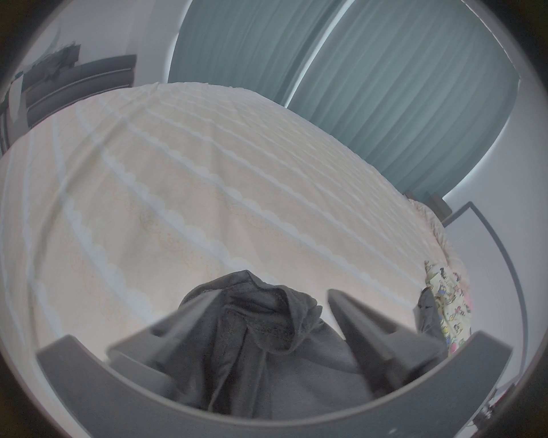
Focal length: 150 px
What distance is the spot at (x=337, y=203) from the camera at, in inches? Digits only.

11.4

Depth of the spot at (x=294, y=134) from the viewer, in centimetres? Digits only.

47.9

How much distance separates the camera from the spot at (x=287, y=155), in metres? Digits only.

0.329

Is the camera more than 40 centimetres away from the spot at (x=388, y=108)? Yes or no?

yes

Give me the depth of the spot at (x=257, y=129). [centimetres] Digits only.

35.7

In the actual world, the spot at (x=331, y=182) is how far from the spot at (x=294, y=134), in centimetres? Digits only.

25.8

